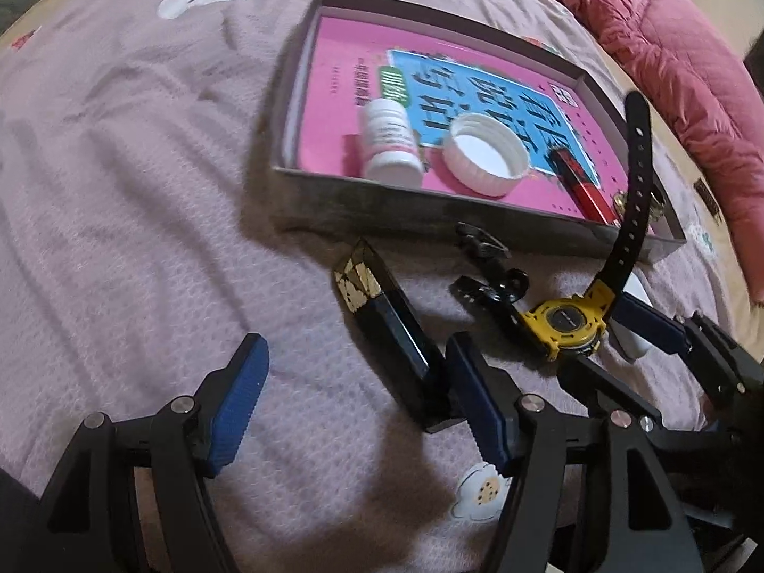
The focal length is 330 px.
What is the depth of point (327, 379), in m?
0.119
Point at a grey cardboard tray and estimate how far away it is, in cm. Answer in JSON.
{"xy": [318, 201], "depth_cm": 12.6}
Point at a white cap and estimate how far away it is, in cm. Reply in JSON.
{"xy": [484, 153], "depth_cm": 17.3}
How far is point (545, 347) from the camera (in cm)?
13.4
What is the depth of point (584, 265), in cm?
17.4
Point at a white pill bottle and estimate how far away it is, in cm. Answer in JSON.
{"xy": [389, 146], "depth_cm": 13.3}
